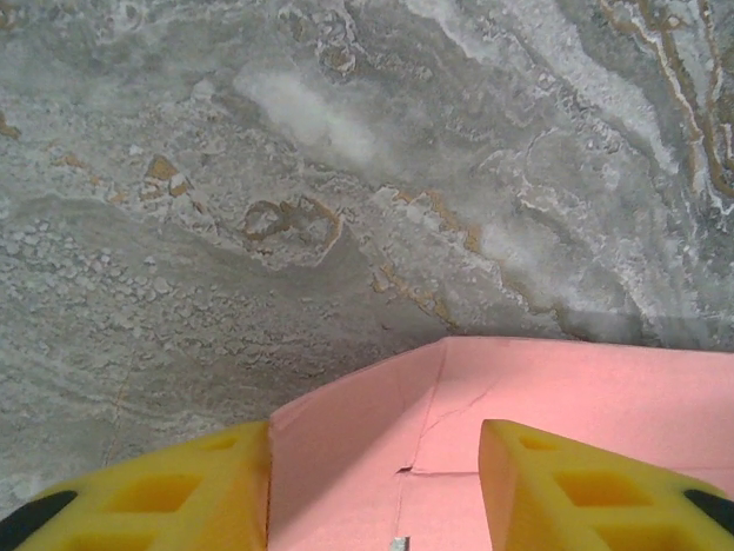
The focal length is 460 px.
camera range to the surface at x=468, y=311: 0.117 meters
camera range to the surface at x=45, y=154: 0.093 meters
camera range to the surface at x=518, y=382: 0.118 meters
